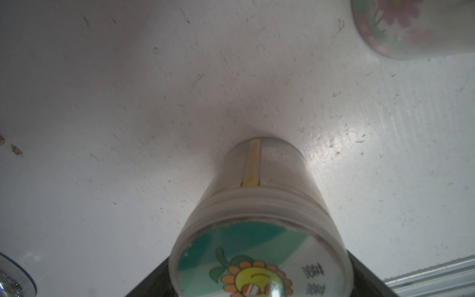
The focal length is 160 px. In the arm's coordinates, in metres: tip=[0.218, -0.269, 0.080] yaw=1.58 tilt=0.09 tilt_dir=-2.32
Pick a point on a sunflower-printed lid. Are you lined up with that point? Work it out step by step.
Sunflower-printed lid: pixel (248, 258)
Spot straight below the gripper: (256, 191)
Offset right in the picture ≈ 0.000 m
Offset up in the picture ≈ 0.025 m (measured in the arm's xy plane; from this camera angle, the point appears below the landing spot)
Picture right, in the arm's axes = (cos(yaw), sin(yaw)) = (cos(1.58), sin(1.58)) = (-0.009, 1.000)
Picture up, in the arm's axes = (-sin(yaw), cos(yaw)) = (-1.000, -0.009)
Move = offset right × picture right + offset up × picture up = 0.000 × (-0.009, 1.000) + 0.025 × (-1.000, -0.009) = (-0.025, 0.000) m
Target = tip + move = (0.218, -0.269) + (-0.025, 0.000) = (0.193, -0.269) m
Length of the move = √((-0.025)² + 0.000²) = 0.025 m
Lined up (within 0.02 m)? 0.025 ≥ 0.02, so no
